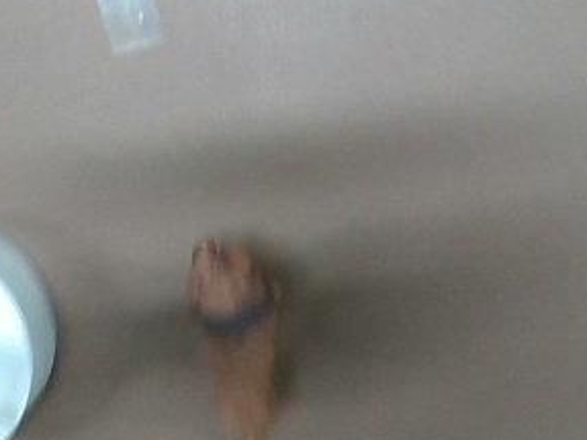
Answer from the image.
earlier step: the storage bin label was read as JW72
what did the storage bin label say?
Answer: JW72
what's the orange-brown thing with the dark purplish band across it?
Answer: not sure, a blurry, longish brown object
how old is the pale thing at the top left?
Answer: can't tell from the photo
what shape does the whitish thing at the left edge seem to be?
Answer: round, with a curved edge
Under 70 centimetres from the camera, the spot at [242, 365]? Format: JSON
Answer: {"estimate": true}
